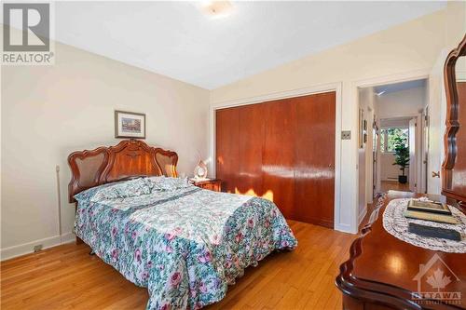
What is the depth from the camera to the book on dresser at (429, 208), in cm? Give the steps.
Opposite edges: (407, 204), (450, 210)
Physical size across the line of sight ≈ 24.1 cm
Apparent size = √((450 − 407)² + (210 − 204)²) = 43 px
Focal length ≈ 220 px
Depth = focal length × physical size / apparent size = 220 × 24.1 / 43 = 123.3 cm
